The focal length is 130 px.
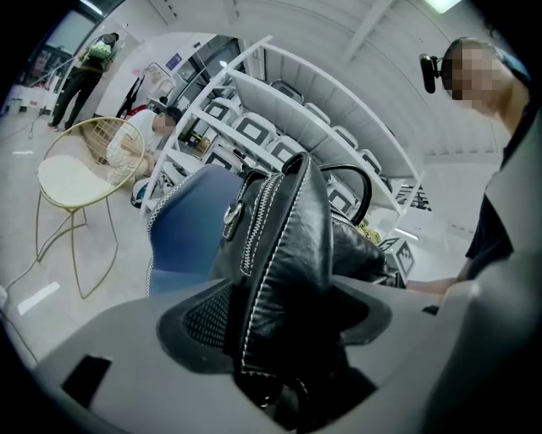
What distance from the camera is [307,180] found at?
100mm

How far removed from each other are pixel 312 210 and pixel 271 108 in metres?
1.299

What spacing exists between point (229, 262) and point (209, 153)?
1154 mm

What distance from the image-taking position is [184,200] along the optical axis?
0.300 metres

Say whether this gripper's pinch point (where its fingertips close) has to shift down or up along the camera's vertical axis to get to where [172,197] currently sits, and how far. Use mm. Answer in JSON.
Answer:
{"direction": "up", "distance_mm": 100}

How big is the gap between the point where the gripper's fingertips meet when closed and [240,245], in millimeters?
47

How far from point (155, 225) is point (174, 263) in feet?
0.623

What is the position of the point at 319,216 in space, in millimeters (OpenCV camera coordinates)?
(36, 0, 95)

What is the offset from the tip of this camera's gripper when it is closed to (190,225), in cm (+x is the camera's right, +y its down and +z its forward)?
(-25.4, -2.9, 23.0)

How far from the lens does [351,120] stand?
0.944m

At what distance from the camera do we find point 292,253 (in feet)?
0.279

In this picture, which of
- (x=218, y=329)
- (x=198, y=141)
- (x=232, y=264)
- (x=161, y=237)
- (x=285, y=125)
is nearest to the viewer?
(x=218, y=329)

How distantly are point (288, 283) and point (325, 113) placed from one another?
1.626 metres

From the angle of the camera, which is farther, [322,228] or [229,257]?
[229,257]

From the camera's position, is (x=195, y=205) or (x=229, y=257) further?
(x=195, y=205)

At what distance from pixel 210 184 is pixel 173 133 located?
891 millimetres

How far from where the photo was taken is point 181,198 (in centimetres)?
29.2

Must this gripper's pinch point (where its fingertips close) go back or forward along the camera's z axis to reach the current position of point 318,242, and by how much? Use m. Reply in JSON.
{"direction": "back", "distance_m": 0.021}

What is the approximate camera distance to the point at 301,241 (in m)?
0.088

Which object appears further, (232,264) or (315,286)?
(232,264)

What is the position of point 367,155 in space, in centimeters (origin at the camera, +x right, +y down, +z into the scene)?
(86.7, -56.0, 94.3)

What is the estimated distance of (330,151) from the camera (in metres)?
1.021

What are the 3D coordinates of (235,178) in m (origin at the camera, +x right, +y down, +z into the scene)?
(-0.128, -0.133, 0.423)

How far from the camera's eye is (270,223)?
103 mm

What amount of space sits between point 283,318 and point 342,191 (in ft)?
4.073

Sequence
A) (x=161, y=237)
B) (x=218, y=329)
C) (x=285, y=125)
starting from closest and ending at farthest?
1. (x=218, y=329)
2. (x=161, y=237)
3. (x=285, y=125)

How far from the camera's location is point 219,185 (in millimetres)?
380
